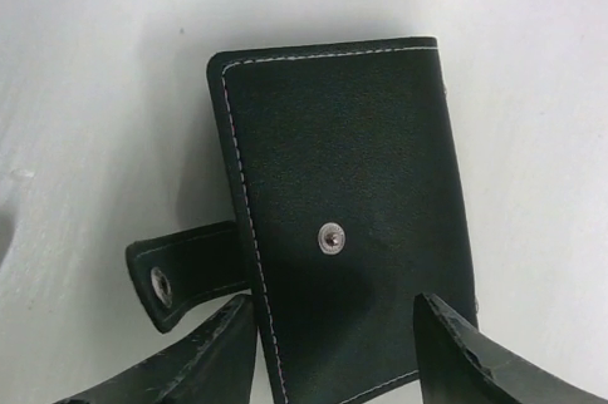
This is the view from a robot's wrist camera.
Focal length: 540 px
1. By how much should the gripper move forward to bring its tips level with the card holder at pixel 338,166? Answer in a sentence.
Looking down the gripper's axis, the fingertips are behind the card holder at pixel 338,166 by 2.5cm.
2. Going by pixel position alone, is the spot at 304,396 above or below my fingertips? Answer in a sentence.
The spot at 304,396 appears below the fingertips in the camera image.
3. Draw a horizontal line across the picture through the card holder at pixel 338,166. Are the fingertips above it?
No.
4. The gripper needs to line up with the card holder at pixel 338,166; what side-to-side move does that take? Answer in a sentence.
Measured left/right from the fingertips, the card holder at pixel 338,166 sits 0.1cm right.
